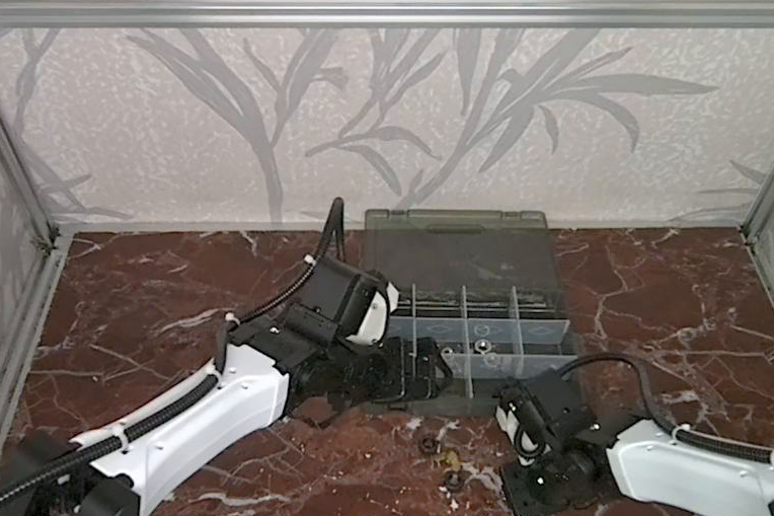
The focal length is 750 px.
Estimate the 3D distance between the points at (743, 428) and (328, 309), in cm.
65.2
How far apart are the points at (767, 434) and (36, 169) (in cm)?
114.8
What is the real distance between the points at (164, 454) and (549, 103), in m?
0.826
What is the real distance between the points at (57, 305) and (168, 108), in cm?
34.8
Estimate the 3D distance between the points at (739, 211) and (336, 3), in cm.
76.9
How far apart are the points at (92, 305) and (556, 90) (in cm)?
76.9
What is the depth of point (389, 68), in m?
1.063
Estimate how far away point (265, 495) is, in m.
0.944
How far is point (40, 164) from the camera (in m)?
1.176
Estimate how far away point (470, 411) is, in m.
1.008
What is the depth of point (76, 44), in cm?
102.3
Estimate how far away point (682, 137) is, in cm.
115.9
